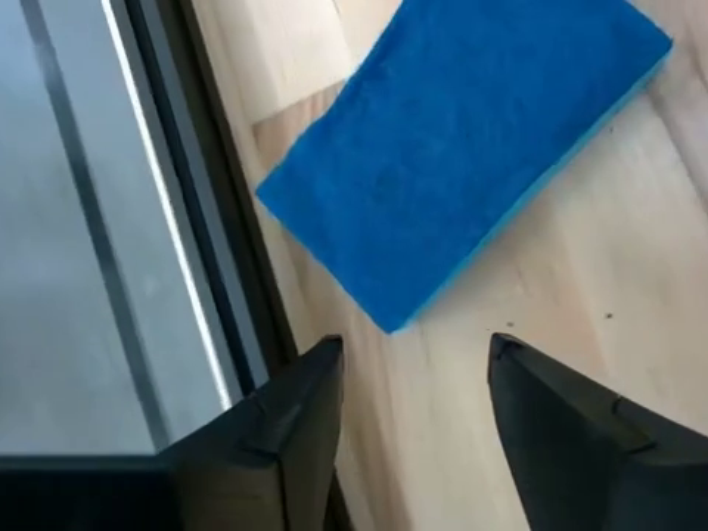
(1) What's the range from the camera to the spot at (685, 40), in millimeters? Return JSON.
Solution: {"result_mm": 112}
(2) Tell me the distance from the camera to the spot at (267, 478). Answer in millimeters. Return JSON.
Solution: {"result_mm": 54}
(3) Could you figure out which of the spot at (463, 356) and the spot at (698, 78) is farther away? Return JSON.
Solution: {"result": "spot at (463, 356)"}
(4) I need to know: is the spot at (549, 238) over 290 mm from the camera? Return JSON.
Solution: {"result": false}
